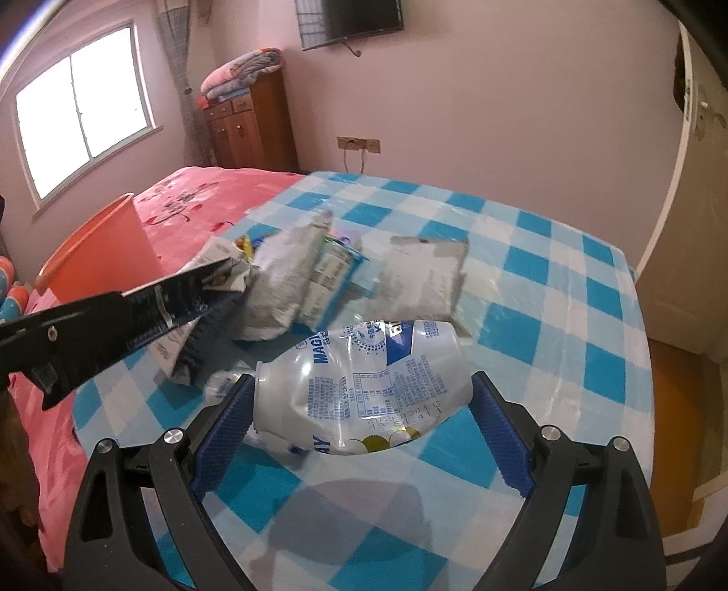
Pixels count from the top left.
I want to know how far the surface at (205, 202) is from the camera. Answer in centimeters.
78.8cm.
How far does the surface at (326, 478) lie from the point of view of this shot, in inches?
6.4in.
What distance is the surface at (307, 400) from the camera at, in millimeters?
107mm.
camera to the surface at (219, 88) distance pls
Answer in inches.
55.1in.
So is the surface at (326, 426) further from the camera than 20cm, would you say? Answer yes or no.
No.
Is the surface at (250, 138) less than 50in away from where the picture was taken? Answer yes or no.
No.
